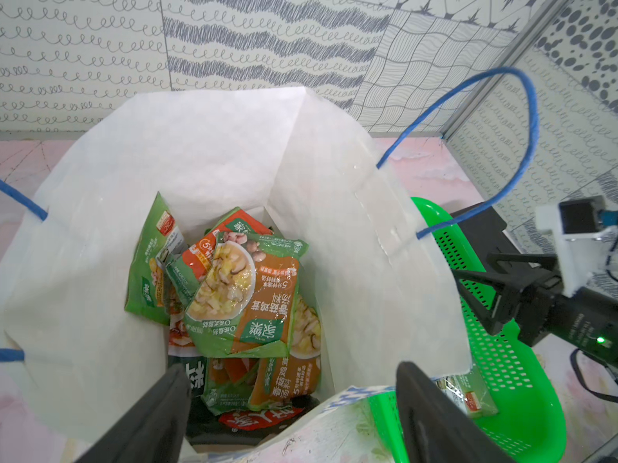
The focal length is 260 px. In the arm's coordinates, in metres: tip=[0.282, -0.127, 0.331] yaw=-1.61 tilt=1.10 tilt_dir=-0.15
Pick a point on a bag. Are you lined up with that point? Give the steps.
Bag: pixel (207, 143)
Going straight down, the gripper lands at: (244, 413)
Error right in the image ≈ -0.071 m
Error up in the image ≈ 0.209 m
Image right, in the arm's axes = (cos(yaw), sin(yaw)) = (cos(-1.61), sin(-1.61)) = (-0.039, -0.999)
Image up, in the arm's axes = (-sin(yaw), cos(yaw)) = (0.999, -0.039)
Move = error right · image right + error up · image up = -0.071 · (-0.039, -0.999) + 0.209 · (0.999, -0.039) = (0.212, 0.063) m
New position = tip + move = (0.282, -0.127) + (0.212, 0.063) = (0.494, -0.064) m
Distance to move = √(0.212² + 0.063²) = 0.221 m
Lined up (within 0.02 m)? 0.221 ≥ 0.02, so no
